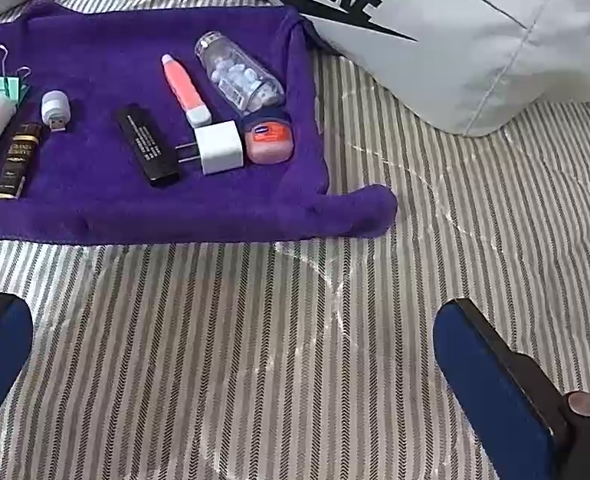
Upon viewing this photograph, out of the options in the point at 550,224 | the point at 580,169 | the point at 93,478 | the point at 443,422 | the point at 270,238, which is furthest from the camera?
the point at 580,169

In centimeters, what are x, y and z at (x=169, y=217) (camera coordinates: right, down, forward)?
(-7.2, -1.2, 26.5)

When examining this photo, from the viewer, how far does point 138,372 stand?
0.833 feet

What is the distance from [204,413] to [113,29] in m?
0.321

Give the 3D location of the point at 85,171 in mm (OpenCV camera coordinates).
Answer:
(-150, -47, 313)

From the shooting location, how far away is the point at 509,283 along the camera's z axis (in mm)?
295

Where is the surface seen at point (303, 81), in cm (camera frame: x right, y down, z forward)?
(0.7, -11.3, 32.6)

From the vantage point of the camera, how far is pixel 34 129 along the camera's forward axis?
31.7 centimetres

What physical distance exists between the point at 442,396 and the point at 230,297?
0.141m

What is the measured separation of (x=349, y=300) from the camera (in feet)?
0.936

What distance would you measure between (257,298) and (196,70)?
20.2cm

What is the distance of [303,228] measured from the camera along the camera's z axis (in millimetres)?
277

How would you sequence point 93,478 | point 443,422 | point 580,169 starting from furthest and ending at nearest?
point 580,169
point 443,422
point 93,478

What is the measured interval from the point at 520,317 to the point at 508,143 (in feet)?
0.493

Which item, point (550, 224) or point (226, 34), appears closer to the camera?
point (550, 224)

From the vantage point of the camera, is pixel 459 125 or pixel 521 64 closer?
pixel 521 64

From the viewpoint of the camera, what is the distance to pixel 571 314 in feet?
0.938

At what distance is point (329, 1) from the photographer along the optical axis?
13.27 inches

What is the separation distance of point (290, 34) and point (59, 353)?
291 mm

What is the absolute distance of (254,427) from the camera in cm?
24.4

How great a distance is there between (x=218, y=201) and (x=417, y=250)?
13.6 cm

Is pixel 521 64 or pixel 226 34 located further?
pixel 226 34

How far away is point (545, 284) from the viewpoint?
0.297m
